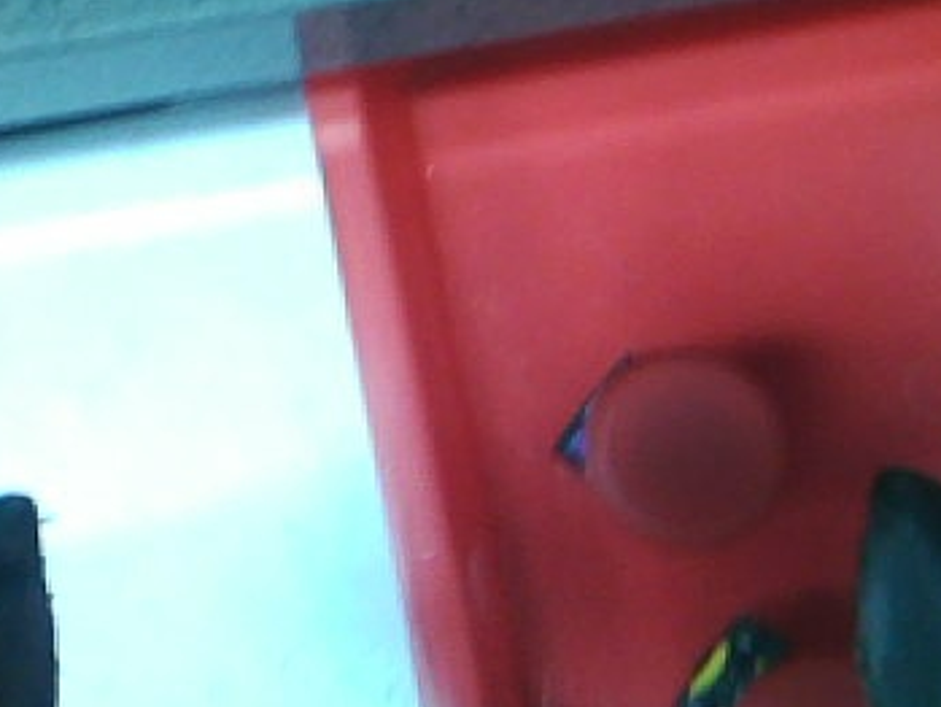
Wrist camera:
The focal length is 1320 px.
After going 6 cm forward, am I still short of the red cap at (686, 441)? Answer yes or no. yes
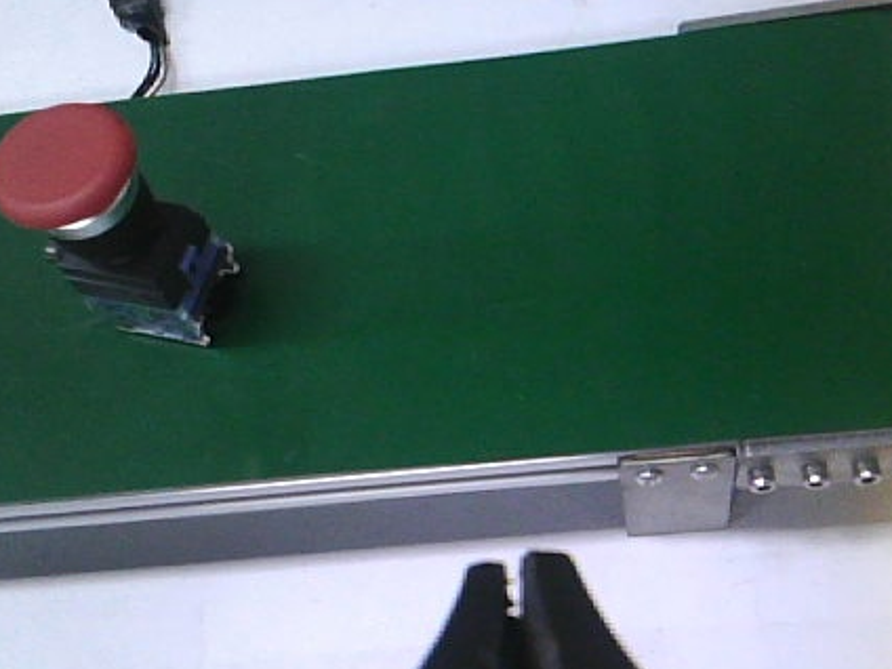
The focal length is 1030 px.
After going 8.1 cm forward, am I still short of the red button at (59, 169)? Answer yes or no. yes
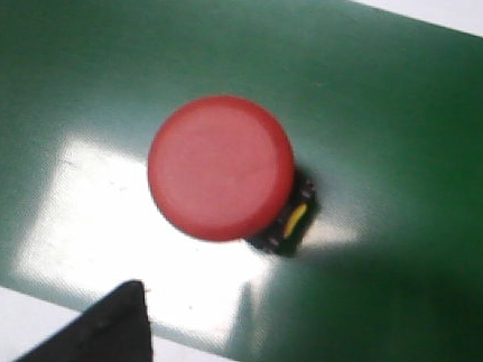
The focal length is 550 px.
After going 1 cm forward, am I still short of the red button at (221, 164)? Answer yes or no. yes
